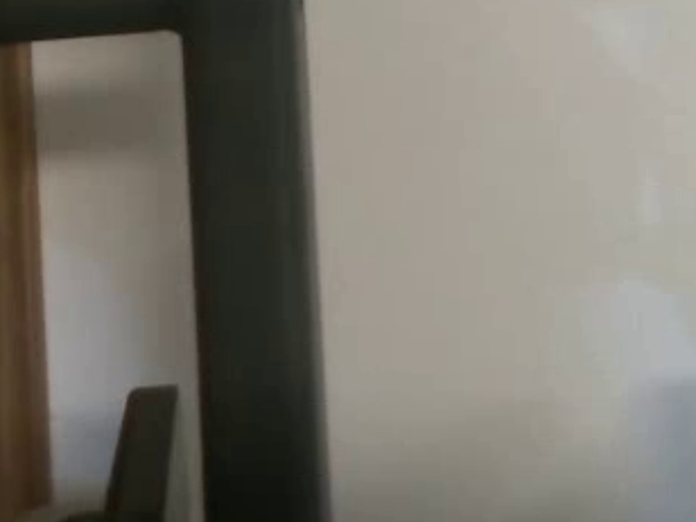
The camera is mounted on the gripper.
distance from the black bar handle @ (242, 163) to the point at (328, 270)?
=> About 0.069 meters.
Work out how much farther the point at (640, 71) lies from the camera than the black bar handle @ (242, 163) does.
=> About 0.061 meters.
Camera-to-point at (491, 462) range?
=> About 0.231 meters.
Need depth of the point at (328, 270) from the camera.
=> About 0.233 meters.
